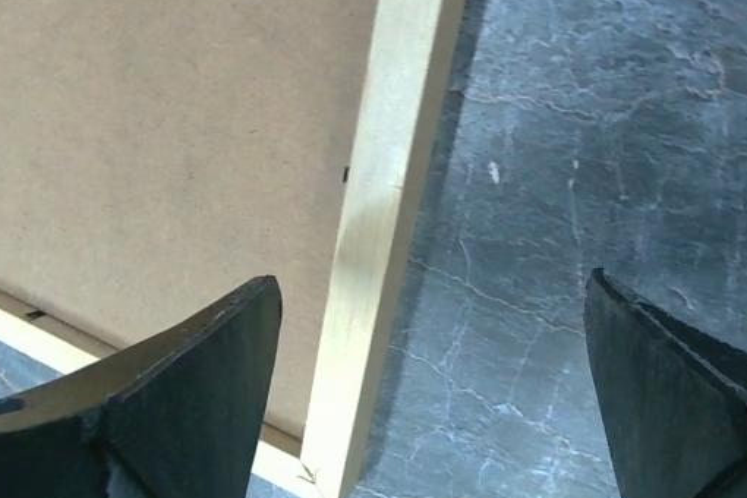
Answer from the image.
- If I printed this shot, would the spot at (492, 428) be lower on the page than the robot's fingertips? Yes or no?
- yes
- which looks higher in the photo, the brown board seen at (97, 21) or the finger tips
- the brown board seen at (97, 21)
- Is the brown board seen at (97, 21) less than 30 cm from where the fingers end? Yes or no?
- yes
